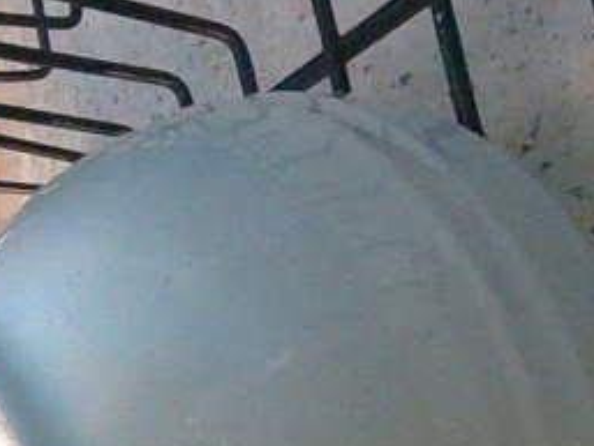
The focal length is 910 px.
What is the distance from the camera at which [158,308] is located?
8.8cm

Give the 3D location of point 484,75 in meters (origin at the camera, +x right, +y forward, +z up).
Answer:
(0.032, 0.158, 0.025)

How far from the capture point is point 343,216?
95 mm

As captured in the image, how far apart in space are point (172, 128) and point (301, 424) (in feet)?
0.140

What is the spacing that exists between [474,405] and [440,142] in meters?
0.038

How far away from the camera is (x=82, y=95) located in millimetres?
309

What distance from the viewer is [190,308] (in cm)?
8.8

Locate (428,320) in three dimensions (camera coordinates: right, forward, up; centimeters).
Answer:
(1.3, 9.0, -1.0)

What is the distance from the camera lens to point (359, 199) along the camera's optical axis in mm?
96

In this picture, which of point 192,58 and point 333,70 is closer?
point 333,70

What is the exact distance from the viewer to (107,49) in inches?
11.35

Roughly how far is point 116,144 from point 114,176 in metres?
0.010

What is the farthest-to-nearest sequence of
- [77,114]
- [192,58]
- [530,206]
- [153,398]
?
[77,114] → [192,58] → [530,206] → [153,398]

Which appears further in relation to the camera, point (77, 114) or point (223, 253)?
point (77, 114)

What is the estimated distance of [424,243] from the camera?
9.4cm

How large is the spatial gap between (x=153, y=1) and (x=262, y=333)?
0.190 meters

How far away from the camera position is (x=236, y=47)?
22.1 cm

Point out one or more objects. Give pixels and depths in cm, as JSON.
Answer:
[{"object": "bowl", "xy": [303, 428], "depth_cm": 8.3}]
